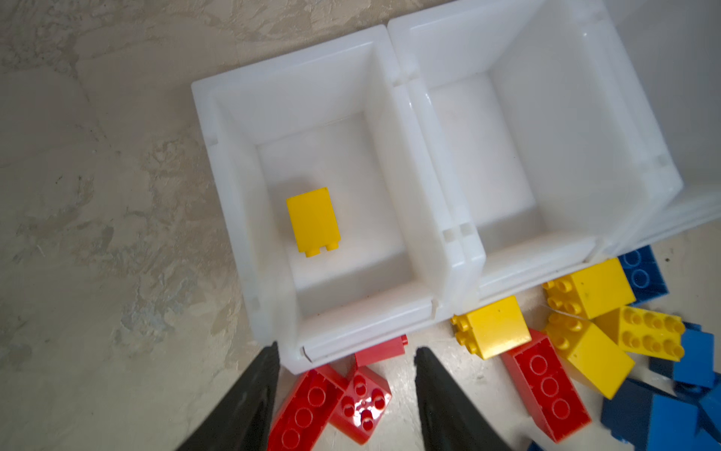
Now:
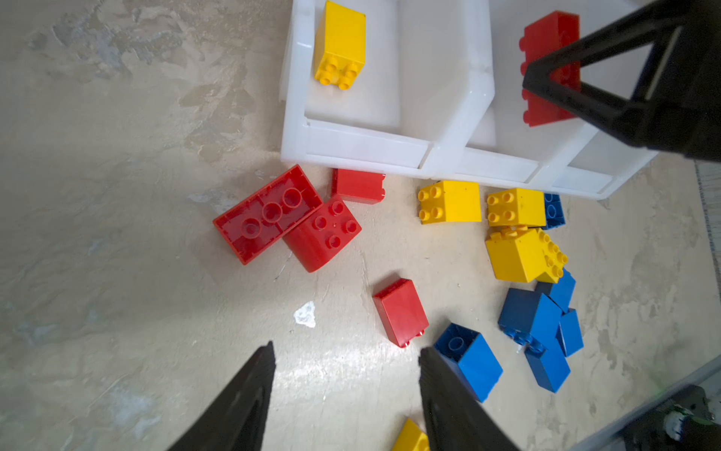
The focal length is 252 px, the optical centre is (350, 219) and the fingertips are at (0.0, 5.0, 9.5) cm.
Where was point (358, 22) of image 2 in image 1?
[322, 197]
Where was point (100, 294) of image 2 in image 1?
out of view
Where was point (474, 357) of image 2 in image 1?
out of view
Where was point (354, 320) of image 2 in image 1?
out of view
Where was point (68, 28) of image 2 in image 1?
[129, 316]
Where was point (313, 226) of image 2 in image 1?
[344, 413]
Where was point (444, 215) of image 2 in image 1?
[479, 351]
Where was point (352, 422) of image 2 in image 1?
out of view
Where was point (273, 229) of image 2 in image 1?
[310, 432]
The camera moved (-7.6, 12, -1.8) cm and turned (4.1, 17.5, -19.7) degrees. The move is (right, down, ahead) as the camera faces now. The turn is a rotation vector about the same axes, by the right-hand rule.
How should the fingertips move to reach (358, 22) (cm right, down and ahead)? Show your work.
In image 1: (322, 197)
Lens distortion: small
Corrected for the turn = (322, 197) rotated by (-4.1, -17.5, 19.7) degrees = (248, 191)
Parallax in y = 191 - 22 = 169 px
Pixels from centre = 191 - 219 = -28 px
Depth = (focal length × move down - pixels from centre × move ahead) / parallax = (252 × 12 - (-28) × (-1.8)) / 169 = (3024 - 50.4) / 169 = 2973.6 / 169 = 17.6 cm
Right of the camera ≈ 0.6 cm
Down from the camera ≈ -12.9 cm
From the fingertips = (right, down, depth) - fingertips = (0.6, -12.9, 17.6) - (0.0, 5.0, 9.5) = (0.6, -17.9, 8.1) cm
Is that point where the fingertips would close? no
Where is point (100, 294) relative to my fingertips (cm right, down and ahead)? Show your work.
In image 1: out of view, so can't triangulate
Estimated depth ≈ 14.5 cm
Right of the camera ≈ -14.4 cm
Down from the camera ≈ 4.0 cm
From the fingertips = (right, down, depth) - fingertips = (-14.4, 4.0, 14.5) - (0.0, 5.0, 9.5) = (-14.4, -1.0, 5.0) cm
Is that point where the fingertips would close? no
